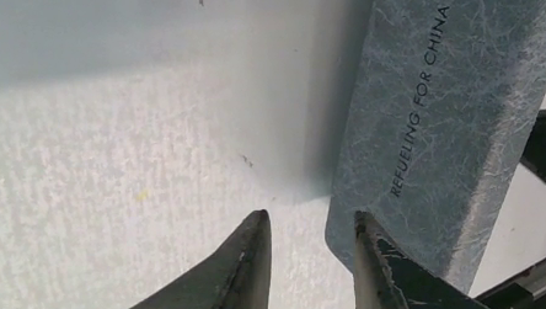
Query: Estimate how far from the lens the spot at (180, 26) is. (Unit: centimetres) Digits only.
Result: 17.3
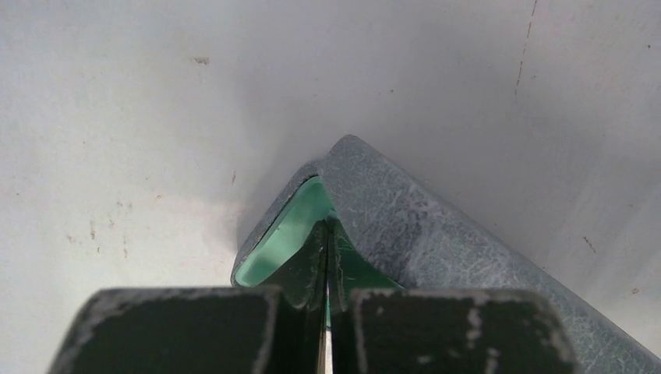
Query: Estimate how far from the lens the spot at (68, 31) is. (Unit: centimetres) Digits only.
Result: 10.9
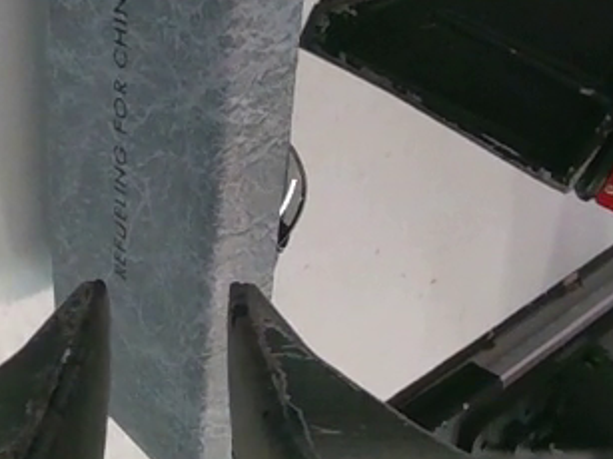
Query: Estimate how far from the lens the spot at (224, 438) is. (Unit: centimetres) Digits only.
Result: 19.0
